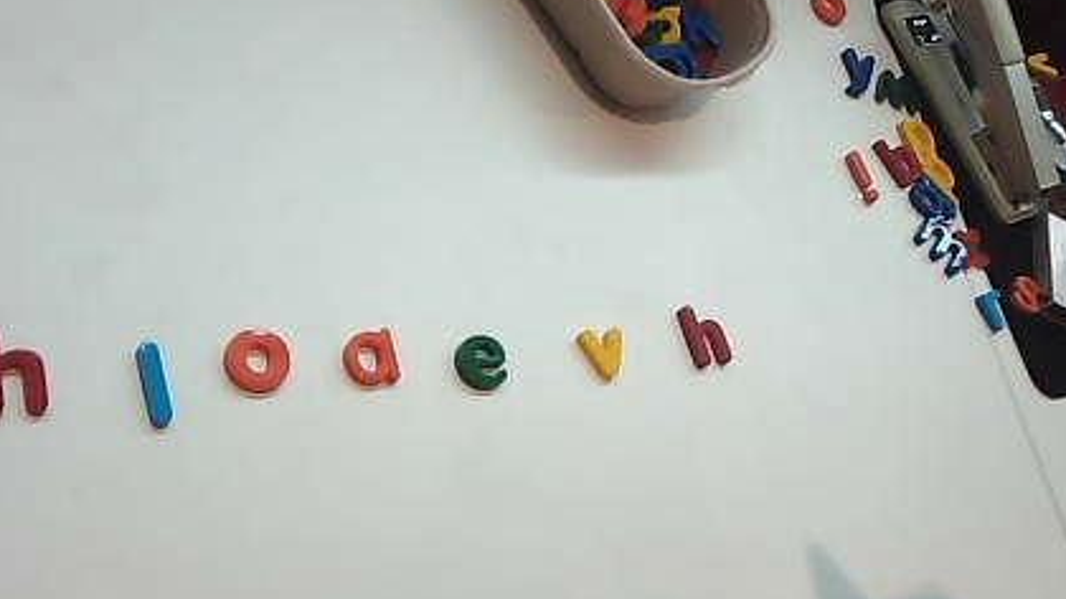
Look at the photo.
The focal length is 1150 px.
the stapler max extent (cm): 14.7
